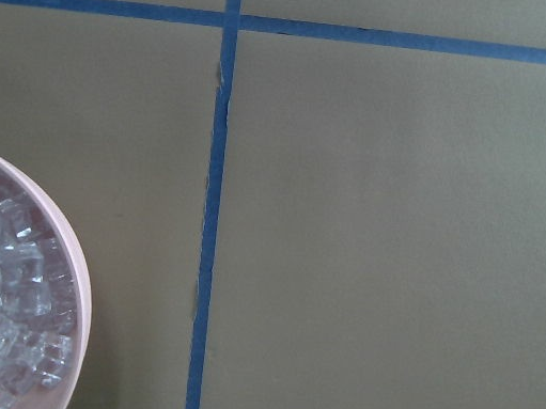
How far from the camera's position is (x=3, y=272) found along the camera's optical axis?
0.276 metres

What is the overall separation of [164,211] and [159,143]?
0.154 feet

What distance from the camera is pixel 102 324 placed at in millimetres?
340

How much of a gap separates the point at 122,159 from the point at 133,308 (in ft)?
0.338

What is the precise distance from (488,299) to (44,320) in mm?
297

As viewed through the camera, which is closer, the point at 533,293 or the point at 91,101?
the point at 91,101

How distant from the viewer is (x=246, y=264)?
344 mm

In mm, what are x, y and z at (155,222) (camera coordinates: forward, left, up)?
(338, 81, -13)

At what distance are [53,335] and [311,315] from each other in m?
0.168

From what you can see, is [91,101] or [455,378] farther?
[455,378]

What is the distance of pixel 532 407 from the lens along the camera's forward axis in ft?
1.184

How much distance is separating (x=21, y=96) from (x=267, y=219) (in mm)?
186

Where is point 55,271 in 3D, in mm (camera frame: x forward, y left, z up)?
(277, 124, -38)

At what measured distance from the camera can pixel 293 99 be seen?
0.341 m

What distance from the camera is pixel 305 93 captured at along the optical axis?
34.1 cm

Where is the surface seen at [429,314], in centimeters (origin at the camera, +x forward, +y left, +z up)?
(35.3, -11.0, -7.8)

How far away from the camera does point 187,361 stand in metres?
0.344

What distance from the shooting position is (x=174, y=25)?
0.333m

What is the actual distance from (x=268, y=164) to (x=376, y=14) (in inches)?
4.96

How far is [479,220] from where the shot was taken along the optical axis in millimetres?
352
